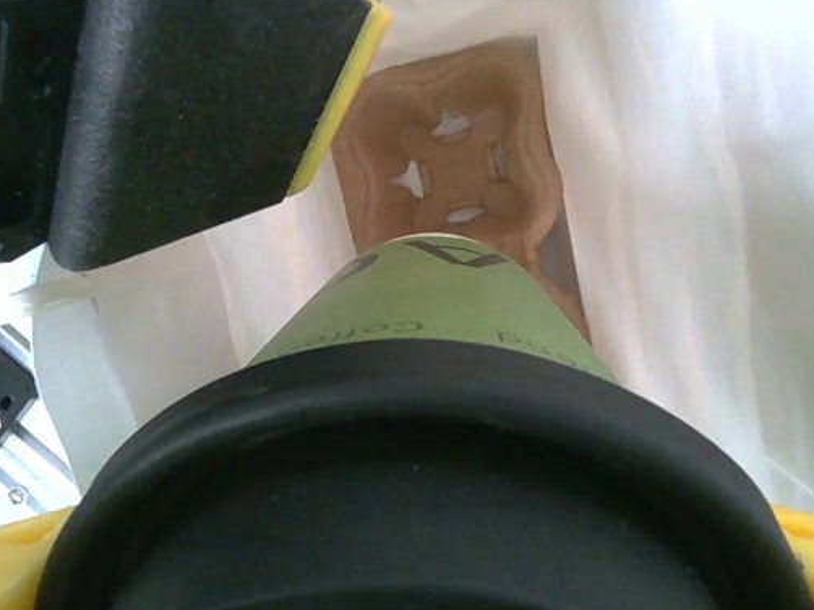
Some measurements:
fingertip distance (the takeout coffee at pixel (435,309)) (centimeters) = 3.3
fingertips to the brown carrier at pixel (451,145) (centimeters) = 25.2
